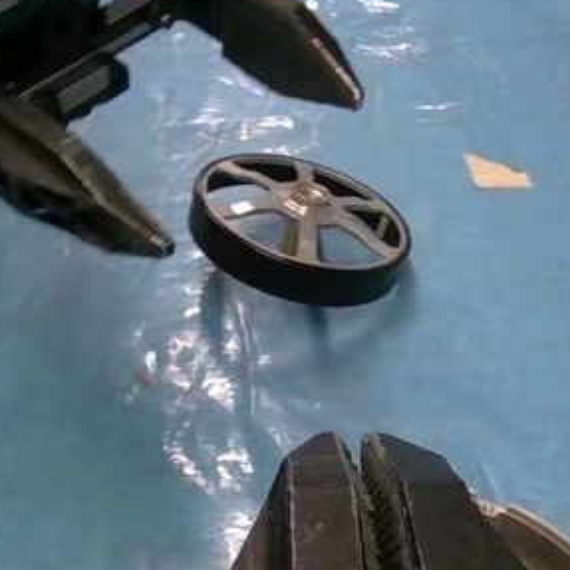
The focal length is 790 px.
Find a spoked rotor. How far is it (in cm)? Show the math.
Location: (300, 229)
Edges: (194, 201), (406, 261)
Apparent size = √((406 - 194)² + (261 - 201)²) = 220 px
Real size ≈ 7.8 cm
Distance from the camera = focal length · real size / apparent size = 790 · 7.8 / 220 = 28.0 cm
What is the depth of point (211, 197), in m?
0.280
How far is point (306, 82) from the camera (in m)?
0.210
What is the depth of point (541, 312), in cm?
28.8
